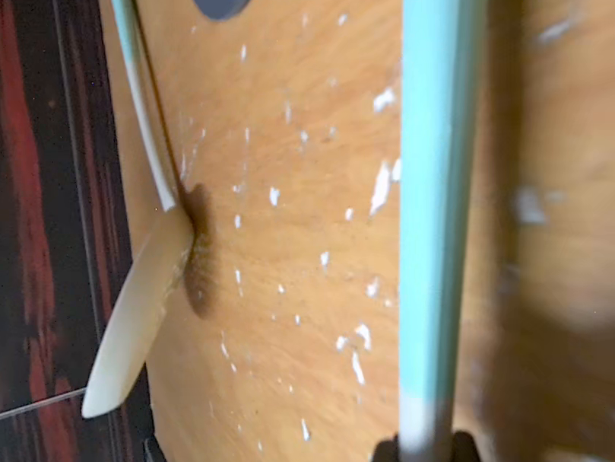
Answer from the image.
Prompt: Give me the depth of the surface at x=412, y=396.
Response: Maybe 7.5 cm.

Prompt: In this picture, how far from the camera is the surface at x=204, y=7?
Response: 21.7 cm.

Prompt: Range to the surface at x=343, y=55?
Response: About 12.7 cm from the camera.

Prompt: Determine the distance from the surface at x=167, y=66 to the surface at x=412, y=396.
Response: I'd say 28.8 cm.

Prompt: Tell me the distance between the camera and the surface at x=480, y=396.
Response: Looks like 10.0 cm.

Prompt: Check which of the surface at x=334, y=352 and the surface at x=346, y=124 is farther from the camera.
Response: My answer is the surface at x=334, y=352.

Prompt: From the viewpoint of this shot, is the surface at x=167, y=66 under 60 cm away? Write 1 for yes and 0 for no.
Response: 1

